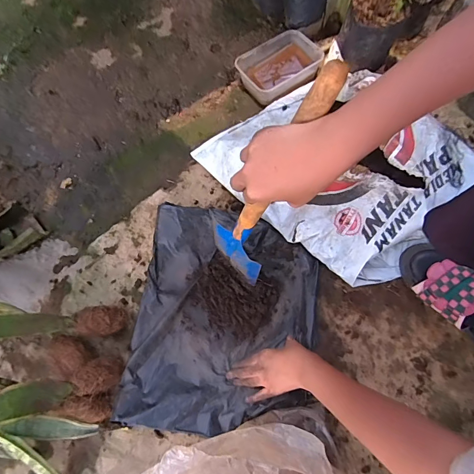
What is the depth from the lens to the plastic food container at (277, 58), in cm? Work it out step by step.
Opposite edges: (243, 86), (316, 44)
True span parallel to the image plane ≈ 18.4 cm
Span in the image = √((316 - 243)² + (86 - 44)²) = 84 px
Focal length ≈ 350 px
Depth = focal length · true span / span in the image = 350 · 18.4 / 84 = 76.7 cm
